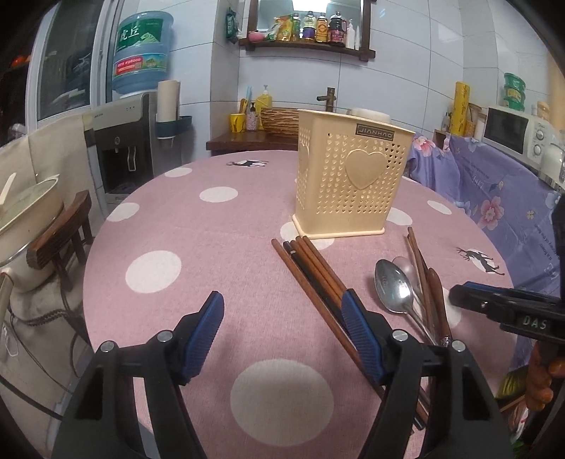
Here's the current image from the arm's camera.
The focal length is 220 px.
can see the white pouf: NO
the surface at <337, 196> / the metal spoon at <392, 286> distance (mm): 125
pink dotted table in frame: YES
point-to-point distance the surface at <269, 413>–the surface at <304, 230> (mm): 214
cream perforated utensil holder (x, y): <353, 184>
